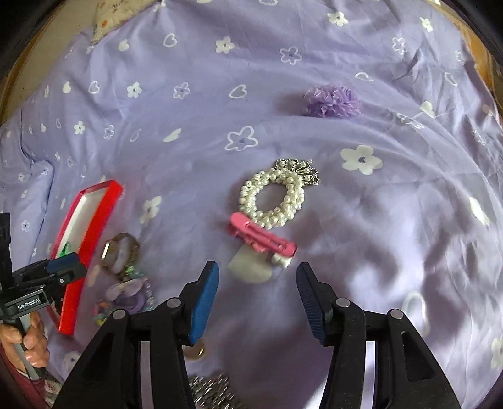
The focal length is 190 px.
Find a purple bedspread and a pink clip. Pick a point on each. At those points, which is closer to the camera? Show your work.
Purple bedspread: pixel (187, 101), depth ≈ 33.3 cm
Pink clip: pixel (255, 236), depth ≈ 15.0 cm
Compare the depths: 15.0 < 33.3
Closer: pink clip
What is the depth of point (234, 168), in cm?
20.6
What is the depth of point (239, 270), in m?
0.149
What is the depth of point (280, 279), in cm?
13.6
